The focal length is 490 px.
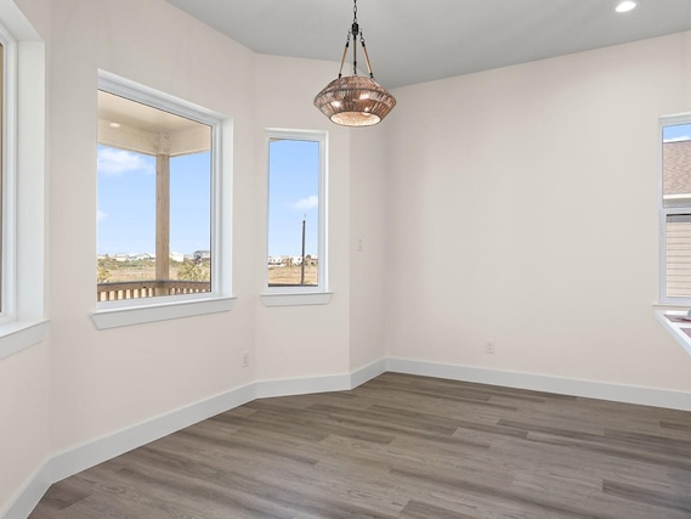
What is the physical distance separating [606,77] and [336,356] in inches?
125

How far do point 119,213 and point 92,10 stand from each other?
3.81 ft

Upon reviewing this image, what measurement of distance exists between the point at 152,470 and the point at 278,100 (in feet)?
9.39

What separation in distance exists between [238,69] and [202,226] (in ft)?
4.10

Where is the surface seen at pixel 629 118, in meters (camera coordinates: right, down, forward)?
(2.23, -1.10, 3.86)

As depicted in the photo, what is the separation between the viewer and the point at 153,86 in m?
3.13

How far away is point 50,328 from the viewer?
2541 mm

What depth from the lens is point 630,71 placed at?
12.6ft

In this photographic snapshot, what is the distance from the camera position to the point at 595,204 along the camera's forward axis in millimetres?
4000

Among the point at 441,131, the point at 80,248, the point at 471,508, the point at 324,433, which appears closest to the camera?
the point at 471,508

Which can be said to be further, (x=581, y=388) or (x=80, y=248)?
(x=581, y=388)

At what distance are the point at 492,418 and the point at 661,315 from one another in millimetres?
1390

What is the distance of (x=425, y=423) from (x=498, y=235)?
1.86m

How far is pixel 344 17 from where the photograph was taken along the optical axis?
11.3ft

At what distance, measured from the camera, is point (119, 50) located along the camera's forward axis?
2.90m

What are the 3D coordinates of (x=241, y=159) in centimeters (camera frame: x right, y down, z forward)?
(-82, -78, 386)

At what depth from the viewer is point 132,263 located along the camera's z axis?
10.6ft

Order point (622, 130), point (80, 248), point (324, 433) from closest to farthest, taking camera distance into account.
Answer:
1. point (80, 248)
2. point (324, 433)
3. point (622, 130)

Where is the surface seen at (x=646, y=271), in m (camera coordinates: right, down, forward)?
(2.34, 0.09, 3.82)

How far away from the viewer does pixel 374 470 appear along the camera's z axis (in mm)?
2685

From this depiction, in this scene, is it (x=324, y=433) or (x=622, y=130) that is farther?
(x=622, y=130)

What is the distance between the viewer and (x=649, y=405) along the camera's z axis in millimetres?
3792

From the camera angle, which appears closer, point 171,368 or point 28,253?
point 28,253
